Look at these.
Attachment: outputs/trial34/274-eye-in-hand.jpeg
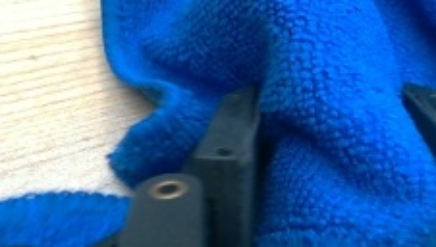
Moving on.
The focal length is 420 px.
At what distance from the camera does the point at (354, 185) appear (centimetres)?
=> About 7.4cm
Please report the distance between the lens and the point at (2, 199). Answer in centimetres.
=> About 10.6cm
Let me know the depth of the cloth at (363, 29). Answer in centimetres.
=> About 8.3cm
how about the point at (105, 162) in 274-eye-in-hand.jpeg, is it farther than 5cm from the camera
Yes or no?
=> Yes
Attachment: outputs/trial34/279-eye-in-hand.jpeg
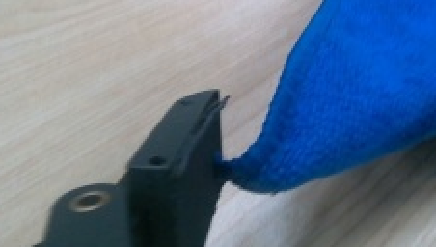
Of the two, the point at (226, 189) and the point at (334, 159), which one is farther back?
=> The point at (226, 189)
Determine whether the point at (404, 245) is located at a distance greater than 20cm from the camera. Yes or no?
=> No
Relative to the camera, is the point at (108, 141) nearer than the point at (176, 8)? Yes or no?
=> Yes
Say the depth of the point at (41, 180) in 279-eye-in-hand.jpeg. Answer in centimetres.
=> About 16.1cm
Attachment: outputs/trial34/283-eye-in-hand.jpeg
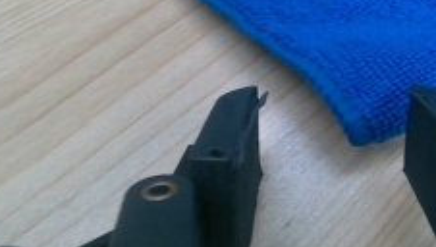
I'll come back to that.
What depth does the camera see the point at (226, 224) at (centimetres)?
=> About 7.5cm
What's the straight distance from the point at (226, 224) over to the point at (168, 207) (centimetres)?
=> About 1.3cm
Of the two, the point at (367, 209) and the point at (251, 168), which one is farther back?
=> The point at (367, 209)
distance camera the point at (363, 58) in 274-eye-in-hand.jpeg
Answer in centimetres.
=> About 8.1cm
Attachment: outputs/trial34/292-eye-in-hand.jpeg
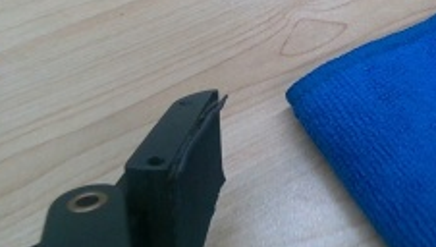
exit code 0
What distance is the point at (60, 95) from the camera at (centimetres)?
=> About 15.8cm
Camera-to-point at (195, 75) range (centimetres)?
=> About 15.8cm
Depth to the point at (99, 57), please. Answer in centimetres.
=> About 16.5cm
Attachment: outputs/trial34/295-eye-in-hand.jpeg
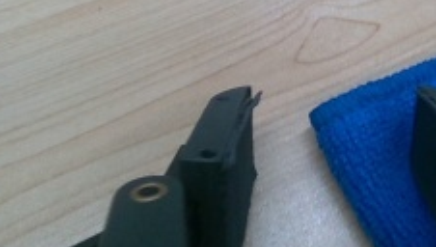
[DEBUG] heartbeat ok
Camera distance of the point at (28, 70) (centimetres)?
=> About 13.2cm
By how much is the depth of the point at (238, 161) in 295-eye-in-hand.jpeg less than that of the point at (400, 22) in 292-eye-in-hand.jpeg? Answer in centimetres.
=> 8.5cm
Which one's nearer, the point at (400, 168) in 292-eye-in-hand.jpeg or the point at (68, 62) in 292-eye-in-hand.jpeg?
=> The point at (400, 168) in 292-eye-in-hand.jpeg
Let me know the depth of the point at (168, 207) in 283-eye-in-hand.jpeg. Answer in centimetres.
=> About 6.7cm
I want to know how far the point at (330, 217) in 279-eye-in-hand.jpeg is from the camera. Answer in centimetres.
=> About 13.8cm
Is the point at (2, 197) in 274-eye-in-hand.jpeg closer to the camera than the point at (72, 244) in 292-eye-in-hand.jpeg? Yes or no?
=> No
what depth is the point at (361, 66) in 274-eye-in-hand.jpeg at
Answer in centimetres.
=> About 8.0cm
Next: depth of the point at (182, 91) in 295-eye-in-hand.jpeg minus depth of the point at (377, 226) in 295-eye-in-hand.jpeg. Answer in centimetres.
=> About 3.2cm
